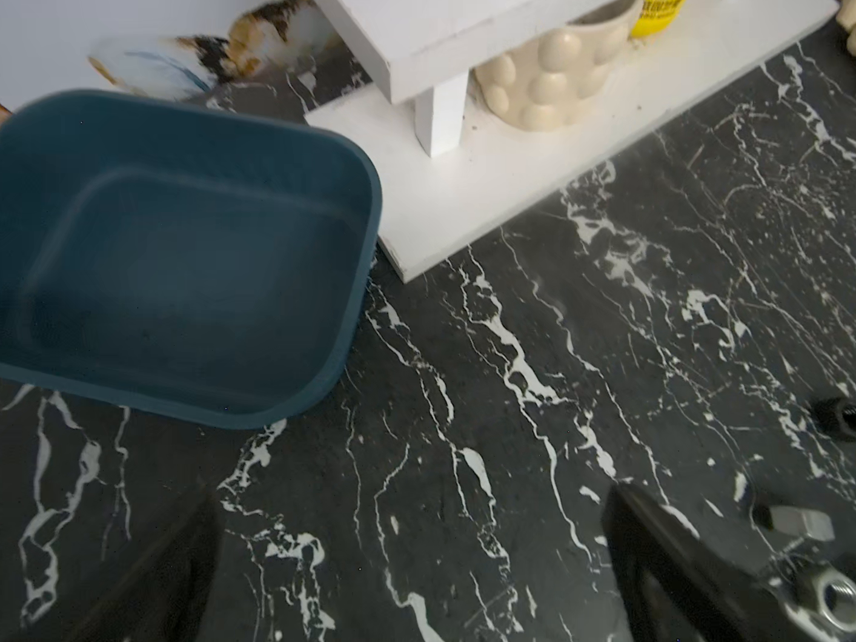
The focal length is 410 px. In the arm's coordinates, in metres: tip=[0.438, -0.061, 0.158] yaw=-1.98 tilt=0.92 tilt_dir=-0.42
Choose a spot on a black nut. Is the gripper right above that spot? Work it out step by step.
Black nut: at (842, 419)
Where the gripper would land: (413, 492)
Error right in the image ≈ 0.255 m
Error up in the image ≈ 0.035 m
Image right, in the arm's axes = (cos(yaw), sin(yaw)) = (cos(-1.98), sin(-1.98)) = (-0.398, -0.917)
Image up, in the arm's axes = (-sin(yaw), cos(yaw)) = (0.917, -0.398)
Move = error right × image right + error up × image up = 0.255 × (-0.398, -0.917) + 0.035 × (0.917, -0.398) = (-0.069, -0.248) m
Target = tip + move = (0.438, -0.061) + (-0.069, -0.248) = (0.369, -0.309) m
Length of the move = √((-0.069)² + (-0.248)²) = 0.257 m
Lined up (within 0.02 m)? 0.257 ≥ 0.02, so no
